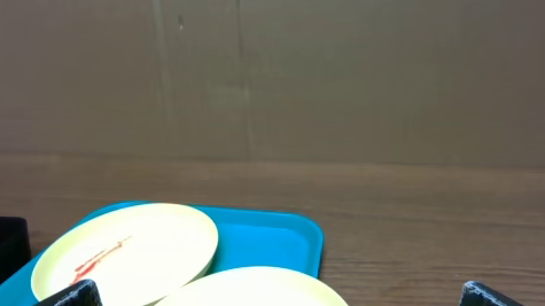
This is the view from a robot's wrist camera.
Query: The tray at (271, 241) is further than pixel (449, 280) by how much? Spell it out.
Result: Seven centimetres
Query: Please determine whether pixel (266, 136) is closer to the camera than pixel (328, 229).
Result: No
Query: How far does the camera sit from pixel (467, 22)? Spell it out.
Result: Fifty-one centimetres
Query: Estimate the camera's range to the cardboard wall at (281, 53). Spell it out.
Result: Fifty-eight centimetres
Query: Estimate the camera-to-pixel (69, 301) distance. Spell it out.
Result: Eight centimetres
